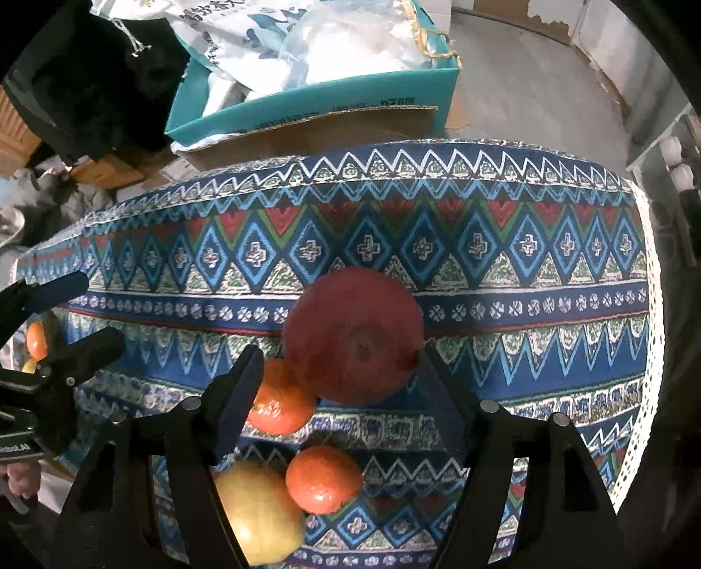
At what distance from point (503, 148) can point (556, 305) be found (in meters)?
0.114

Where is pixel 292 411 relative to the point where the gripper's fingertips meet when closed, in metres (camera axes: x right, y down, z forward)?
(-0.026, 0.033, 0.004)

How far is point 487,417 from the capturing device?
6.5 centimetres

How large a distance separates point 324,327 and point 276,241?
8.1cm

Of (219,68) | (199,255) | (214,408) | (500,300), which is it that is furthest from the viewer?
(219,68)

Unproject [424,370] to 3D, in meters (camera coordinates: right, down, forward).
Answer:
(0.034, 0.034, 0.099)

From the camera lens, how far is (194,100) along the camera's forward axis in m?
0.281

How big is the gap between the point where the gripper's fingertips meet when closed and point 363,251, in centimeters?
6.9

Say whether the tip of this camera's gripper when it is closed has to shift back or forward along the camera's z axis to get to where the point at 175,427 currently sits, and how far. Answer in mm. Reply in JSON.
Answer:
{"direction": "back", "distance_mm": 71}

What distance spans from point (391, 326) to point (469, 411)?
51mm

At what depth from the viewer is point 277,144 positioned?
29.6cm

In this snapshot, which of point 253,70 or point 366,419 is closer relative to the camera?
point 366,419

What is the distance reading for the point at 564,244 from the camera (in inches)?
5.40

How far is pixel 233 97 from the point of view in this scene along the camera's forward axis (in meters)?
0.289

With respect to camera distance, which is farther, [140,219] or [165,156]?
[165,156]

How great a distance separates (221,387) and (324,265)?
0.349ft

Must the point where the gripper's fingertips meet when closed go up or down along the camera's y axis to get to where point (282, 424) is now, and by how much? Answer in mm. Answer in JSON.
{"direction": "down", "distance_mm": 41}

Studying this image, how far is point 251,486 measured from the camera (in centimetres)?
12.3

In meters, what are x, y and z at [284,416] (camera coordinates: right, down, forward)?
(-0.030, 0.072, 0.131)

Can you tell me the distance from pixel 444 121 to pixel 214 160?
30.4 cm

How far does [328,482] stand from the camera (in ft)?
0.400

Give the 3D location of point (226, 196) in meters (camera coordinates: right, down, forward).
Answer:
(-0.080, -0.061, 0.173)

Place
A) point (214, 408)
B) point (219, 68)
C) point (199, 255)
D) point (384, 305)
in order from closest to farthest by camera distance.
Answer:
point (214, 408) → point (384, 305) → point (199, 255) → point (219, 68)

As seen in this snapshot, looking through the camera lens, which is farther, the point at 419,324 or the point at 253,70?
the point at 253,70

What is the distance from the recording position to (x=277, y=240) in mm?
171

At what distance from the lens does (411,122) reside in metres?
0.272

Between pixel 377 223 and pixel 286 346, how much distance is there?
9.1 cm
